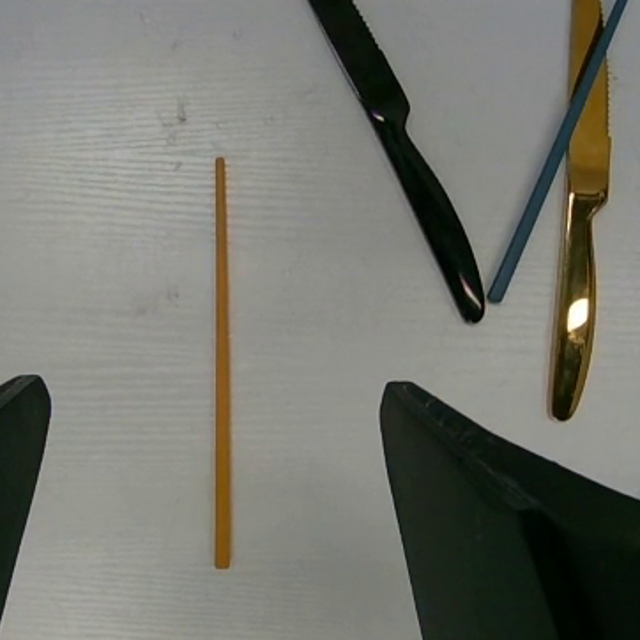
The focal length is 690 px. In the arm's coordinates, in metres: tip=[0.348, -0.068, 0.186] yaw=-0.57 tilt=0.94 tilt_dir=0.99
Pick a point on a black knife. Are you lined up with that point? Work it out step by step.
Black knife: pixel (358, 52)
Spot straight below the gripper: (222, 372)
Gap right in the picture ~ 0.061 m
Gap up in the picture ~ 0.147 m
Picture right, in the arm's axes = (cos(yaw), sin(yaw)) = (cos(-0.57), sin(-0.57)) = (0.842, -0.540)
Picture up, in the arm's axes = (-sin(yaw), cos(yaw)) = (0.540, 0.842)
Move = gap right * picture right + gap up * picture up = 0.061 * (0.842, -0.540) + 0.147 * (0.540, 0.842) = (0.131, 0.091) m
Goal = tip + move = (0.348, -0.068) + (0.131, 0.091) = (0.479, 0.023) m
Distance to move = sqrt(0.131**2 + 0.091**2) = 0.160 m
Lined up (within 0.02 m)? 0.160 >= 0.02, so no
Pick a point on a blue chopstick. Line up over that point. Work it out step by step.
Blue chopstick: pixel (557, 152)
Spot straight below the gripper: (222, 372)
Gap right in the picture ~ 0.153 m
Gap up in the picture ~ 0.102 m
Picture right, in the arm's axes = (cos(yaw), sin(yaw)) = (cos(-0.57), sin(-0.57)) = (0.842, -0.540)
Picture up, in the arm's axes = (-sin(yaw), cos(yaw)) = (0.540, 0.842)
Move = gap right * picture right + gap up * picture up = 0.153 * (0.842, -0.540) + 0.102 * (0.540, 0.842) = (0.184, 0.003) m
Goal = tip + move = (0.348, -0.068) + (0.184, 0.003) = (0.532, -0.065) m
Distance to move = sqrt(0.184**2 + 0.003**2) = 0.184 m
Lined up before moving (within 0.02 m)? 0.184 >= 0.02, so no
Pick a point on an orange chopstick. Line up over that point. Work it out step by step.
Orange chopstick: pixel (223, 511)
Spot straight below the gripper: (222, 372)
Gap right in the picture ~ 0.001 m
Gap up in the picture ~ -0.065 m
Picture right, in the arm's axes = (cos(yaw), sin(yaw)) = (cos(-0.57), sin(-0.57)) = (0.842, -0.540)
Picture up, in the arm's axes = (-sin(yaw), cos(yaw)) = (0.540, 0.842)
Move = gap right * picture right + gap up * picture up = 0.001 * (0.842, -0.540) + (-0.065) * (0.540, 0.842) = (-0.034, -0.055) m
Goal = tip + move = (0.348, -0.068) + (-0.034, -0.055) = (0.314, -0.123) m
Distance to move = sqrt((-0.034)**2 + (-0.055)**2) = 0.065 m
Lined up before moving (within 0.02 m)? 0.065 >= 0.02, so no
